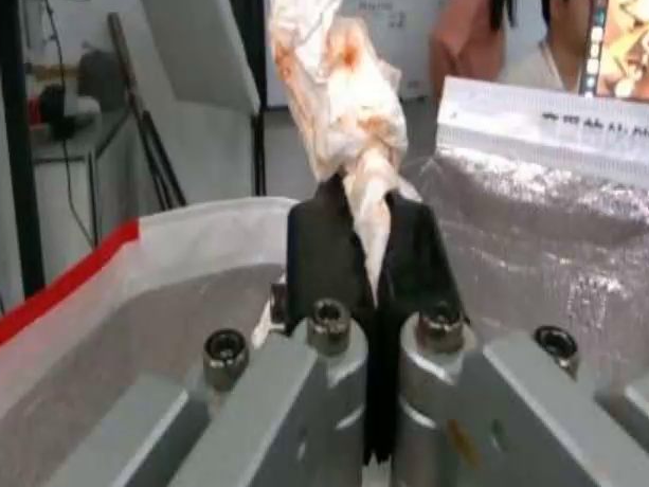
Tell me how far into the scene the point at <647, 4> sits, measured from the camera.
Answer: 1058 mm.
From the camera's viewpoint, is the point at <28, 346> closer in than the point at <75, 214>? Return a boolean.
Answer: True
how much further back is the point at <47, 84> compared to the point at <3, 398>
Answer: 1892 mm.
